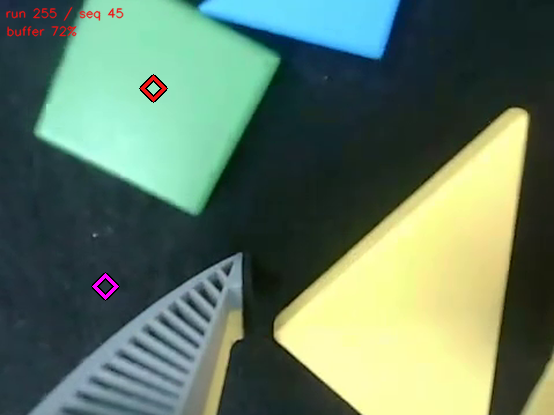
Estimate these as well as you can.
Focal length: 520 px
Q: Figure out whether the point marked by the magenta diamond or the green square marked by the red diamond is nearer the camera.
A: green square marked by the red diamond
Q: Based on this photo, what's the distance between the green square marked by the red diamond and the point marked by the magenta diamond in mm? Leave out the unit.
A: 49
